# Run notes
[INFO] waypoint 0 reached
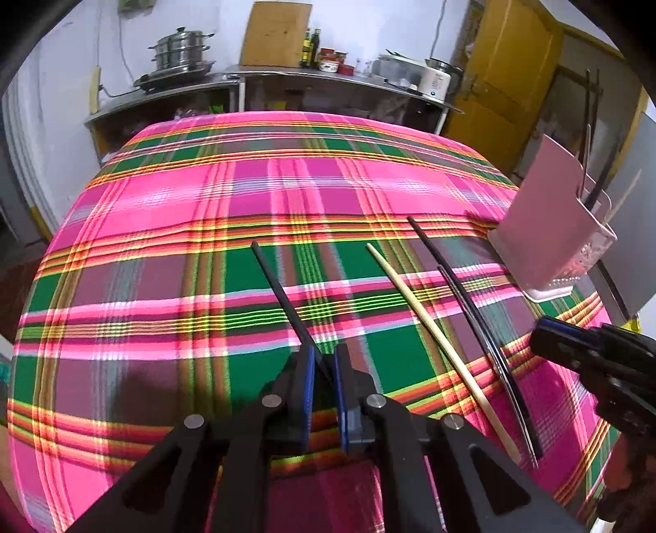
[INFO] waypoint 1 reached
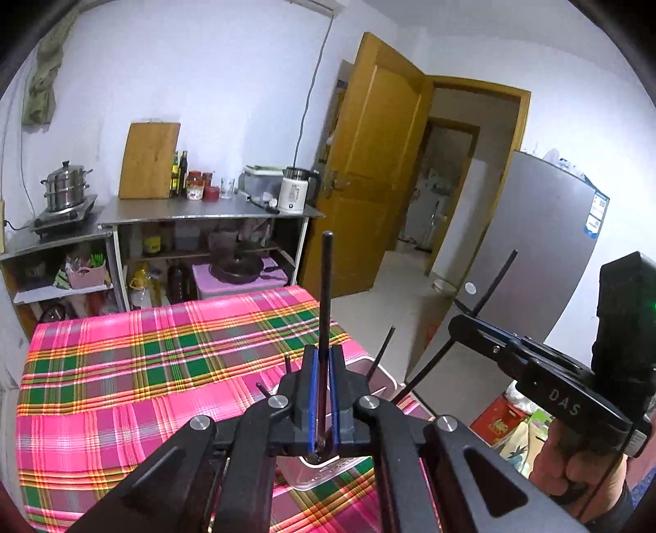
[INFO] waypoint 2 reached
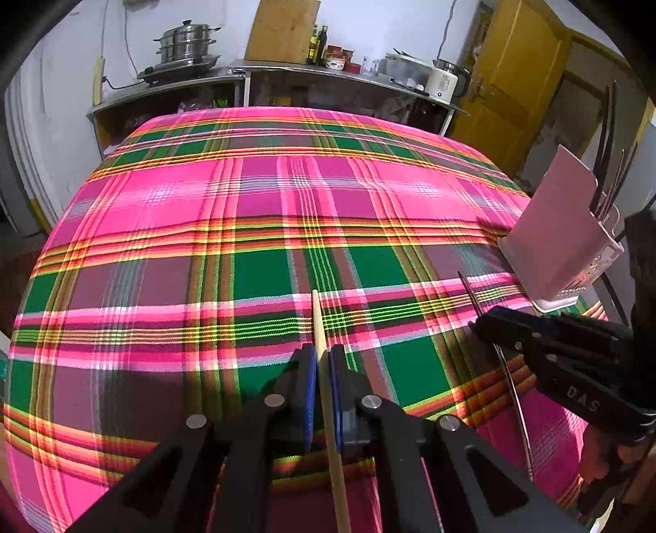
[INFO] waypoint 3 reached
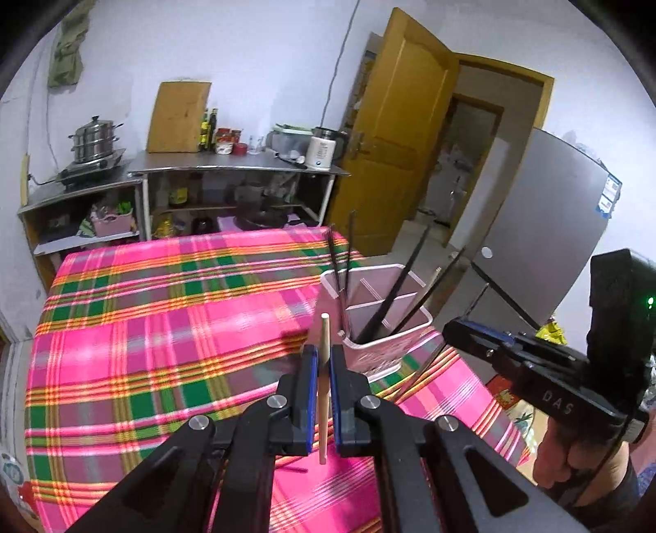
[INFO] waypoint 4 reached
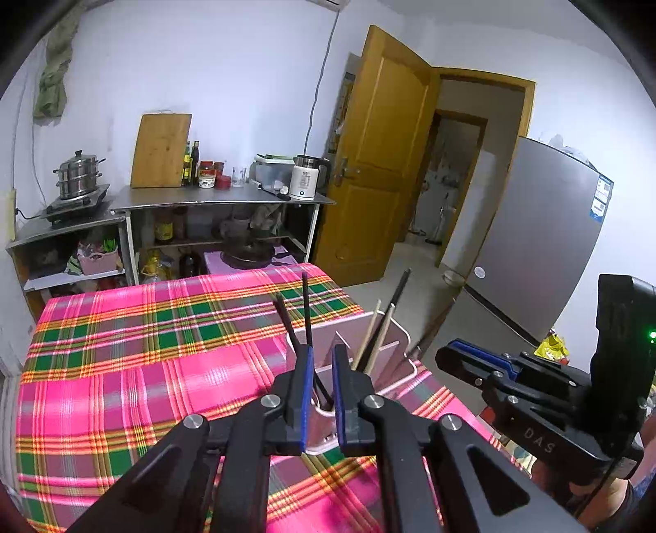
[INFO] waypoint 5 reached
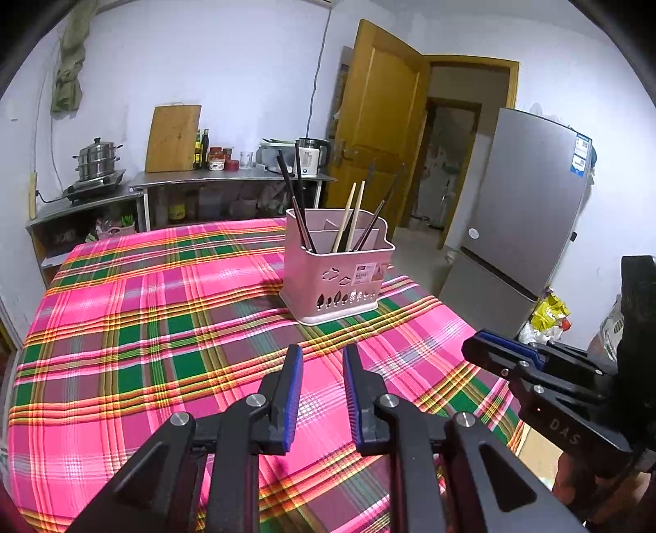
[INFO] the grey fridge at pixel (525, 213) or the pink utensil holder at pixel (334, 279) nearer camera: the pink utensil holder
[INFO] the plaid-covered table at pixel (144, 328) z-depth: 0.28m
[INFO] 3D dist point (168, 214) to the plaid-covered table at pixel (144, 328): 1.35m
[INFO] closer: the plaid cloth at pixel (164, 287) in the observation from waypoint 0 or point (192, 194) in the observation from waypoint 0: the plaid cloth at pixel (164, 287) in the observation from waypoint 0
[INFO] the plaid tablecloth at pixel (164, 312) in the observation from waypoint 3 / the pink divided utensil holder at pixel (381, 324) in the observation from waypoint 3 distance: 0.34m
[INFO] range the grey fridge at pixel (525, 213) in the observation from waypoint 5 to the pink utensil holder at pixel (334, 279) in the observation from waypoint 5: 1.02m
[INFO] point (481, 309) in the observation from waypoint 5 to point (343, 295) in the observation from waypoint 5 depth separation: 0.70m
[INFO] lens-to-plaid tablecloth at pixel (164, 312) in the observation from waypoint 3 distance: 0.35m
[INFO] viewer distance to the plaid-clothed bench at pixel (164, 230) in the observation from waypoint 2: 0.16m
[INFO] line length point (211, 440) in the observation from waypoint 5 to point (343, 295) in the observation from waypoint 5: 0.31m
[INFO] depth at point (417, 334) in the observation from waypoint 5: 0.38m
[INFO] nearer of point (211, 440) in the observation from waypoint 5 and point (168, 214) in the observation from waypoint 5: point (211, 440) in the observation from waypoint 5
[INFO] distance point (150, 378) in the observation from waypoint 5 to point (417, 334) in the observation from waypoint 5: 0.38m
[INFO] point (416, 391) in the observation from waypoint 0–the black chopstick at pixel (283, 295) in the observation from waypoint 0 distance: 0.10m
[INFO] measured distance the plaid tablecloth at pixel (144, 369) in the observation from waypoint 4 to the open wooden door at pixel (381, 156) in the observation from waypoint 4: 1.73m
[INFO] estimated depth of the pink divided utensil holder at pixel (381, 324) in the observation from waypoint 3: 0.32m
